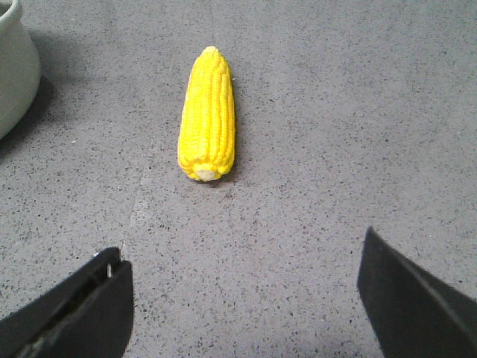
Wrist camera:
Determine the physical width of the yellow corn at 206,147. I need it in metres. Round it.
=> 0.05 metres
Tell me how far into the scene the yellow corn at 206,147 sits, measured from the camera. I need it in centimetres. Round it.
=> 31 centimetres
